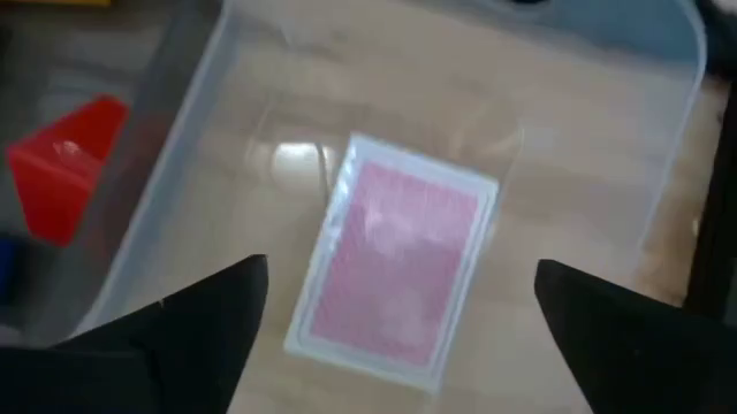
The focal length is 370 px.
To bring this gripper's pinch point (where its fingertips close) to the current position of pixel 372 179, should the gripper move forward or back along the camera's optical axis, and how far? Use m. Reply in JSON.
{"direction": "forward", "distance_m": 0.045}

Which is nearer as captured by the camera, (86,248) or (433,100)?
(86,248)

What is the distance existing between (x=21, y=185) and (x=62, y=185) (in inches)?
0.67

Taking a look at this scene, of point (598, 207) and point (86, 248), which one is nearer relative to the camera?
point (86, 248)

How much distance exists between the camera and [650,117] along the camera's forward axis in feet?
0.60

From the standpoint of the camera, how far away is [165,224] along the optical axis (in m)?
0.17

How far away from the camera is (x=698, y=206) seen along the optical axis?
18.5 centimetres

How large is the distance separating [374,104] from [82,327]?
6.52 inches

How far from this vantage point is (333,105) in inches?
7.02

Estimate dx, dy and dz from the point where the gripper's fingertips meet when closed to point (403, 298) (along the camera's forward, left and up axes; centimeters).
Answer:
(4.4, -0.4, -1.8)

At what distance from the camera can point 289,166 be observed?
0.577 feet

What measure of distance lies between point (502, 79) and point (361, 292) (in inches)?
4.82

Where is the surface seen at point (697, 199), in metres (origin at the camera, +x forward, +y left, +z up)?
(0.185, -0.163, 0.004)

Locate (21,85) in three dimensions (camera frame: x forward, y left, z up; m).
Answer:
(0.166, 0.155, 0.055)

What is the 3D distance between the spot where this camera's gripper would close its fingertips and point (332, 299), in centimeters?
5.2

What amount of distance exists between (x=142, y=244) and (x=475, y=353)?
16.2cm

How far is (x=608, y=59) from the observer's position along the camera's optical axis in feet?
0.59

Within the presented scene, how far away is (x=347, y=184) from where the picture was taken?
15.3 cm

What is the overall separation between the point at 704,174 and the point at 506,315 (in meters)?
0.12

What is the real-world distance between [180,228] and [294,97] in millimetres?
81

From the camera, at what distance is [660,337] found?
0.07m

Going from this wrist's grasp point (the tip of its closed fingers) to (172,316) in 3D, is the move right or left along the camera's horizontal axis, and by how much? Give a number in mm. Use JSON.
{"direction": "left", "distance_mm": 46}

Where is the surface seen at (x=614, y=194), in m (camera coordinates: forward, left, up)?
(0.184, -0.121, 0.007)

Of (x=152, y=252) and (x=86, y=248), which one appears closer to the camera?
(x=86, y=248)

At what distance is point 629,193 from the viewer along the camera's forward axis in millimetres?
184
